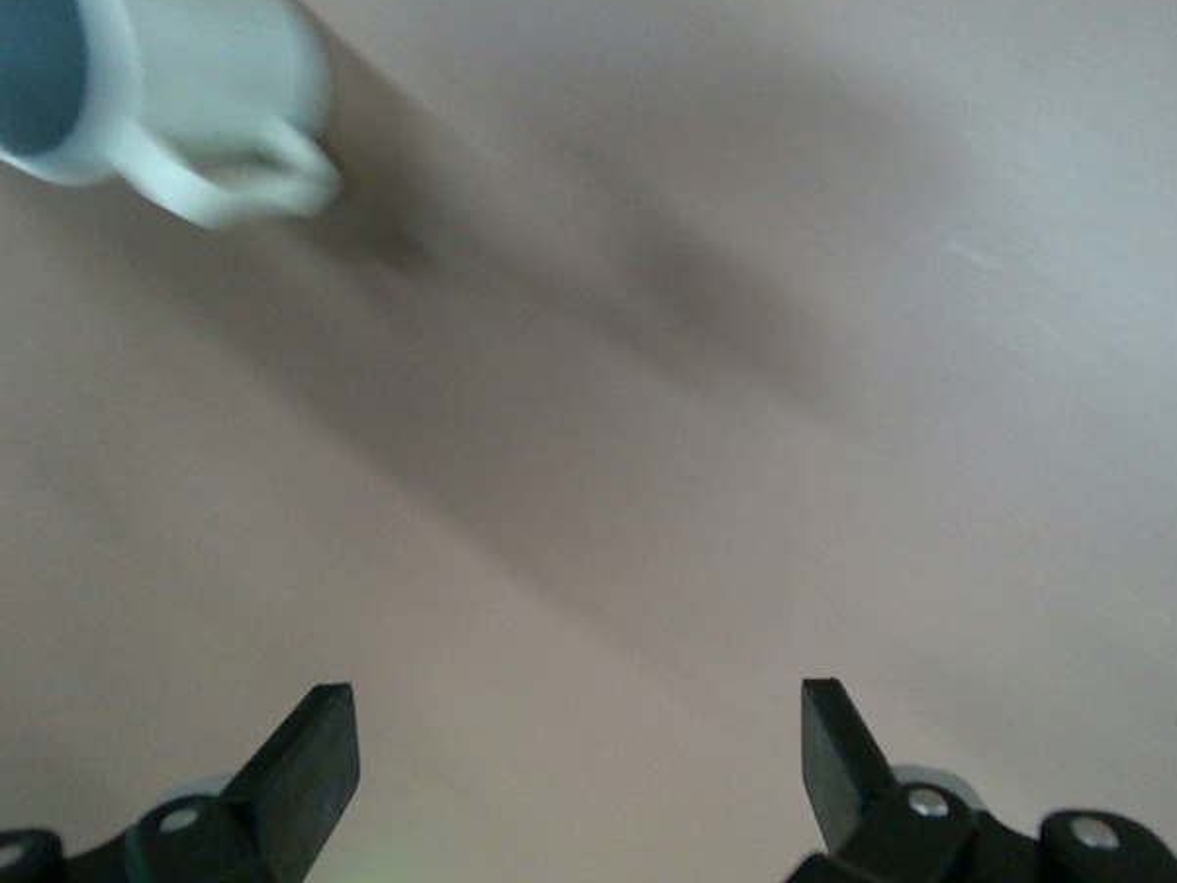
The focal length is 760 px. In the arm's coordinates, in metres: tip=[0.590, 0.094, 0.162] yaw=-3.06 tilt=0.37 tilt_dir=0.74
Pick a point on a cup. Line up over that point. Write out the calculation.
Cup: at (163, 69)
Spot straight below the gripper: (718, 434)
Error right in the picture ≈ -0.180 m
Error up in the picture ≈ 0.138 m
Picture right, in the arm's axes = (cos(yaw), sin(yaw)) = (cos(-3.06), sin(-3.06)) = (-0.997, -0.082)
Picture up, in the arm's axes = (-sin(yaw), cos(yaw)) = (0.082, -0.997)
Move = error right × picture right + error up × picture up = -0.180 × (-0.997, -0.082) + 0.138 × (0.082, -0.997) = (0.191, -0.123) m
Goal = tip + move = (0.590, 0.094) + (0.191, -0.123) = (0.781, -0.029) m
Length of the move = √(0.191² + (-0.123)²) = 0.227 m
Lined up before moving (within 0.02 m)? 0.227 ≥ 0.02, so no
